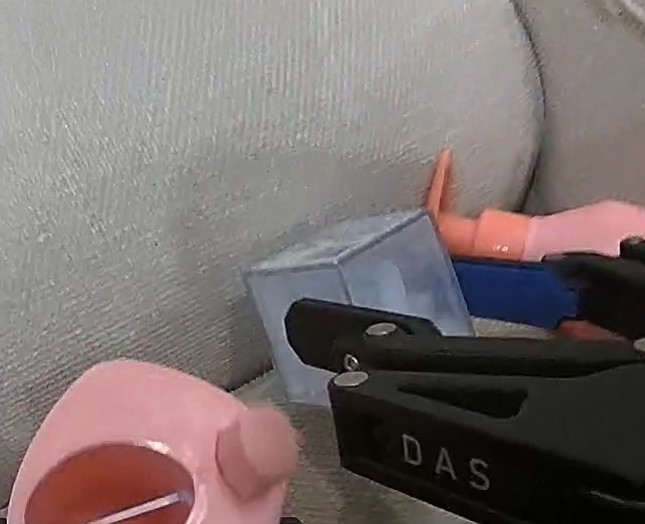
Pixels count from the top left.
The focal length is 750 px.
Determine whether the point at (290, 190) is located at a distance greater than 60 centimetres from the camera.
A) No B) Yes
A
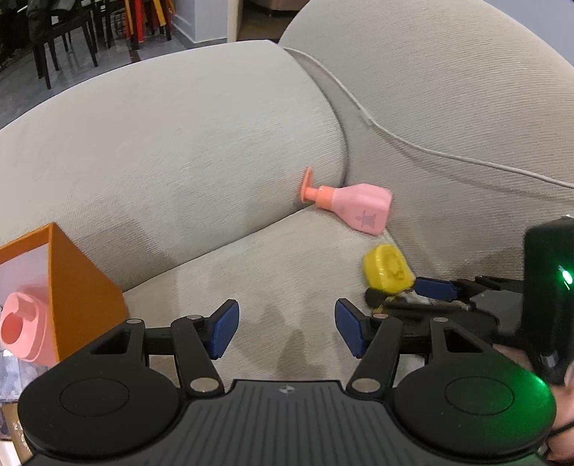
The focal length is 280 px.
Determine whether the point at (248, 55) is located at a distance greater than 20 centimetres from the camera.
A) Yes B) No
A
